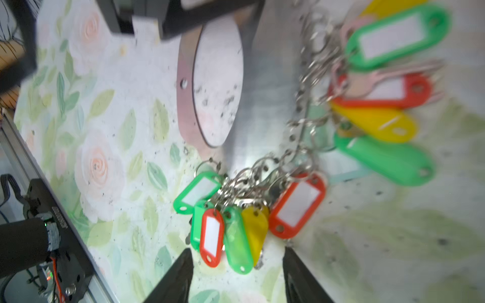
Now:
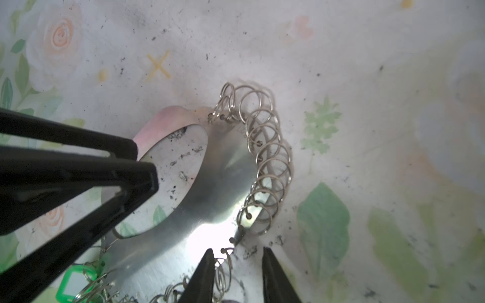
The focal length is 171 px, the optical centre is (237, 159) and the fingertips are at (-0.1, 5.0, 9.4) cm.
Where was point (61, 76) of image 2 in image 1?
[94, 59]
